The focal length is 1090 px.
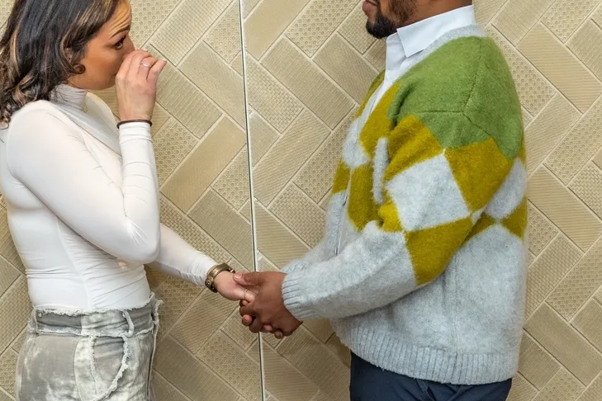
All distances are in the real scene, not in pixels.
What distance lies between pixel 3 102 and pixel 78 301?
1.43 ft

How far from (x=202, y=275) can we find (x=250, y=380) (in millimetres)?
373

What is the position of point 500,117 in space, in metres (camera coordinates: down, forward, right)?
(-0.16, 2.15, 0.39)

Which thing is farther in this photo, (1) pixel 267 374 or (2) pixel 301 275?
(1) pixel 267 374

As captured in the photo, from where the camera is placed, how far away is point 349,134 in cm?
238

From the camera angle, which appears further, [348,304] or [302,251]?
[302,251]

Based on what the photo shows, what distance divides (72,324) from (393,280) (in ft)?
2.21

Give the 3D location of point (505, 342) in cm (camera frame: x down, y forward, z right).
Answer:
(29, 224, 42)

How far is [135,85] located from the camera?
2.24 metres

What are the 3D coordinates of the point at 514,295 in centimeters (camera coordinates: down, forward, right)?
(19, 224, 43)

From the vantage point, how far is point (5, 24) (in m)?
2.43

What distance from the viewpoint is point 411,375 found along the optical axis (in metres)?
2.21

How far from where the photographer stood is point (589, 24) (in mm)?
2706

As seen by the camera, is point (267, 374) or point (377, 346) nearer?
point (377, 346)

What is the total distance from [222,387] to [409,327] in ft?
2.22

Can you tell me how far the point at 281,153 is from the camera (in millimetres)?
2661

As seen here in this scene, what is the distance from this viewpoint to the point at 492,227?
2.22 meters

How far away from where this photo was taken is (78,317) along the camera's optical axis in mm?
2244

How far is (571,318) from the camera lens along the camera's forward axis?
9.14 ft

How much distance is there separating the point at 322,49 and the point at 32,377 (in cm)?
103

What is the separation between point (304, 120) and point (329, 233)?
36 centimetres
